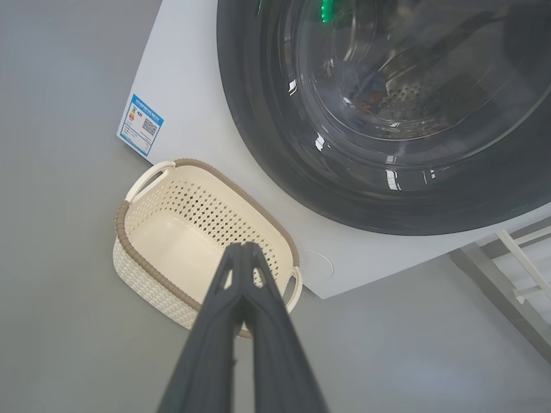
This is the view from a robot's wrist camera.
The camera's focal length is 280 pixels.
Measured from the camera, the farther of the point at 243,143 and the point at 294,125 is the point at 243,143.
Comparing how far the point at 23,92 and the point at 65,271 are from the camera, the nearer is the point at 65,271.
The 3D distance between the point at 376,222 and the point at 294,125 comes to 191 mm.
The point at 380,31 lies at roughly 356 mm from the camera.
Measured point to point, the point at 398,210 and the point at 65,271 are 495 mm apart.
